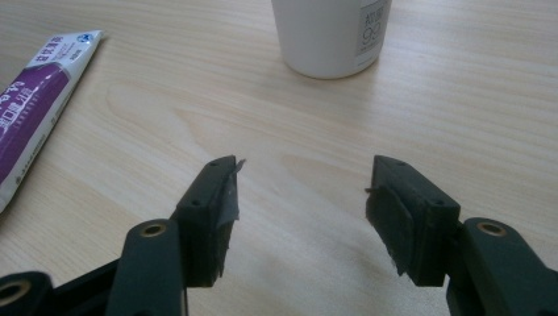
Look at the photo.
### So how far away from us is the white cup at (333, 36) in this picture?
That's 0.16 metres.

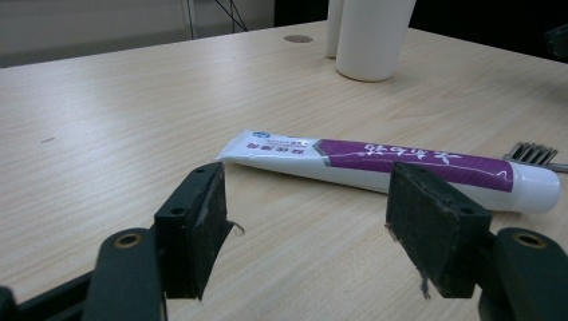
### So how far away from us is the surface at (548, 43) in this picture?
That's 0.30 metres.

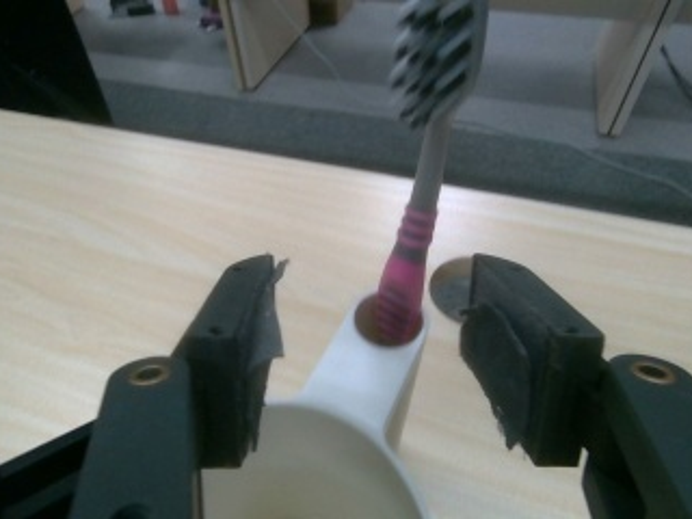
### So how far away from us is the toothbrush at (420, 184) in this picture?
That's 0.11 metres.

